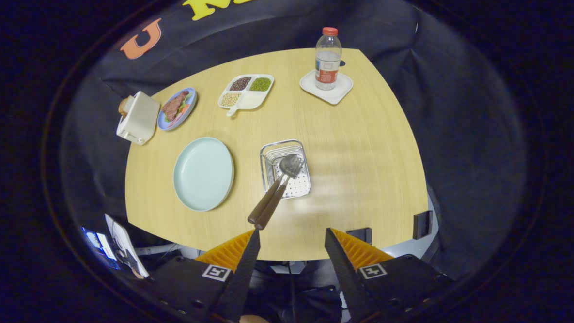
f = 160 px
- The surface at x=244, y=196 vs the surface at x=344, y=69: is the first one nearer the camera?
a. Yes
b. No
- a.
- The whole table seen at x=359, y=147 vs the surface at x=230, y=126: is the first one nearer the camera?
a. No
b. Yes
- b.
- The surface at x=423, y=148 vs the round pale plate seen at x=203, y=173: is the first one nearer the camera?
a. Yes
b. No
- b.
